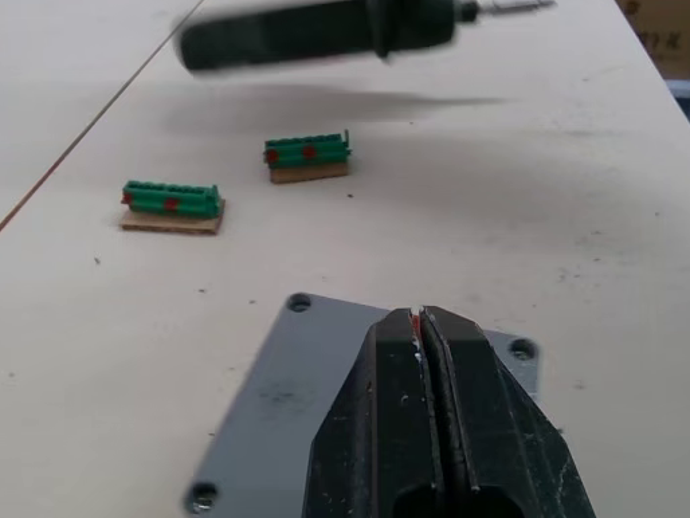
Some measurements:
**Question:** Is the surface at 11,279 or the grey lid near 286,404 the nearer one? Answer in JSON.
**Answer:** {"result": "grey lid near 286,404"}

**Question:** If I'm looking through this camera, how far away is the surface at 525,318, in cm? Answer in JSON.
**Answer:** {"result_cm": 22.3}

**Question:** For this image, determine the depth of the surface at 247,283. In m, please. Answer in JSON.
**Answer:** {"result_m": 0.241}

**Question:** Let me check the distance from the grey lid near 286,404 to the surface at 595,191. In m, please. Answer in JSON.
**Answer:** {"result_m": 0.232}

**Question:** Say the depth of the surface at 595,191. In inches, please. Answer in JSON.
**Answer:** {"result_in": 11.4}

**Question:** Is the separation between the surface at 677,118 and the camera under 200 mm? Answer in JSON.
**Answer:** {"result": false}

